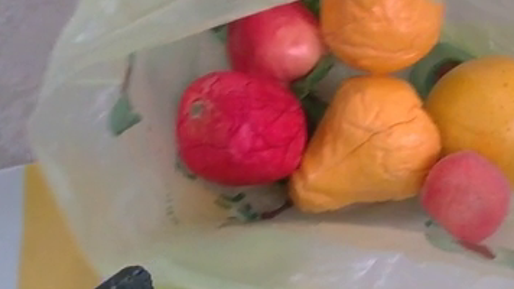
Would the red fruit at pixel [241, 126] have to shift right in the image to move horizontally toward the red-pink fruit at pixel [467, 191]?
yes
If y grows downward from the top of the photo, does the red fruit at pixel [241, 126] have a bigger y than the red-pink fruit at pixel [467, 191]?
no
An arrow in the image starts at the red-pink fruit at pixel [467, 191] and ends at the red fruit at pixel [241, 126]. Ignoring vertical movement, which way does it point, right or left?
left
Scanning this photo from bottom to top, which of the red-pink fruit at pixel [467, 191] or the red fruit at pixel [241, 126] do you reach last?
the red fruit
